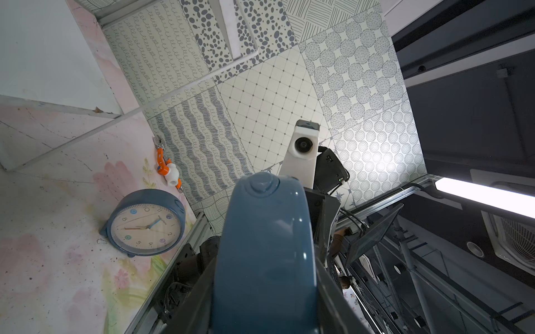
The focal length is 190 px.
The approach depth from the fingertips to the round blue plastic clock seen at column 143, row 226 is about 0.20 meters.
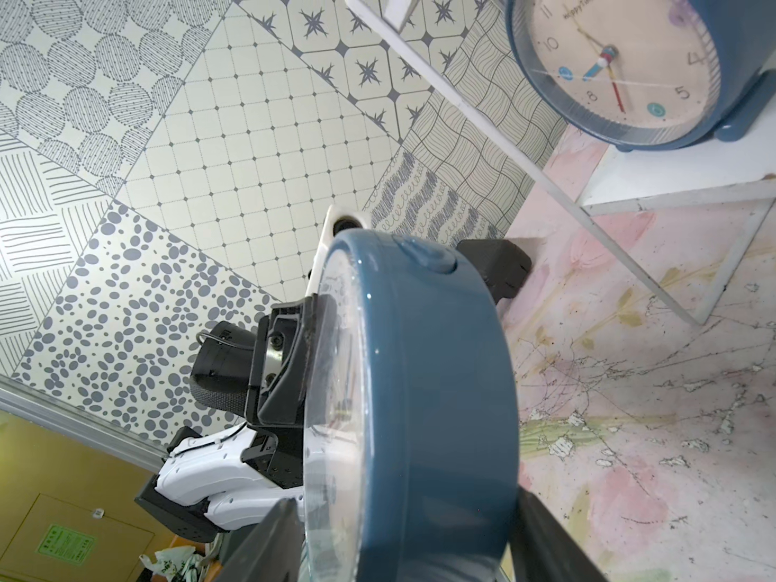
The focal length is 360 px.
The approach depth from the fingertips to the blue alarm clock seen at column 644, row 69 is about 0.15 meters.
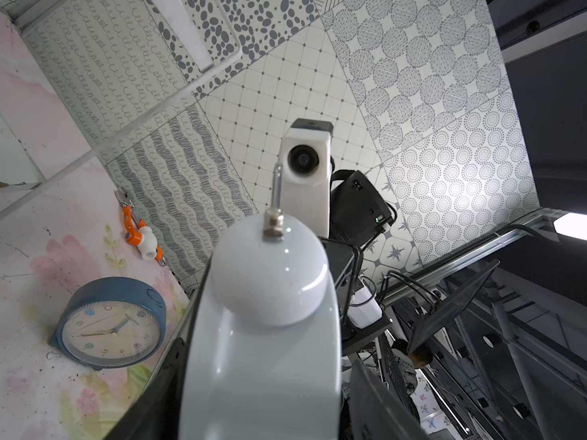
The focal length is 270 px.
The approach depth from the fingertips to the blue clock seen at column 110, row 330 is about 0.19 meters.
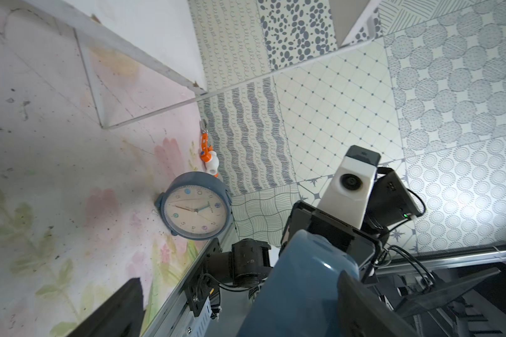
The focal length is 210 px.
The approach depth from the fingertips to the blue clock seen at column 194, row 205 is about 0.25 meters.
